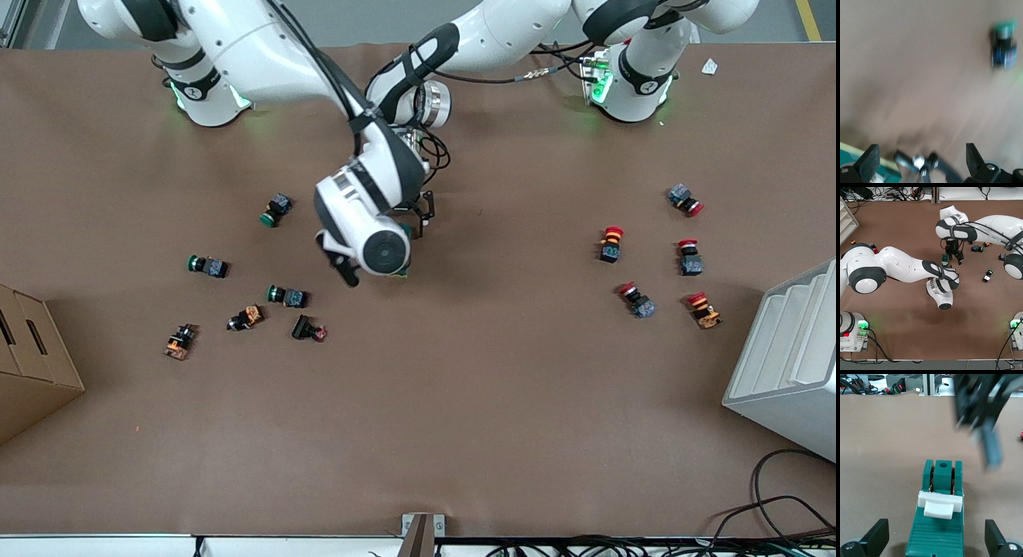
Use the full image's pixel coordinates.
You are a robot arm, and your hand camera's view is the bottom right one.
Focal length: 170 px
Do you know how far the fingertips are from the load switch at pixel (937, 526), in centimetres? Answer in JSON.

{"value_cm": 3.2}

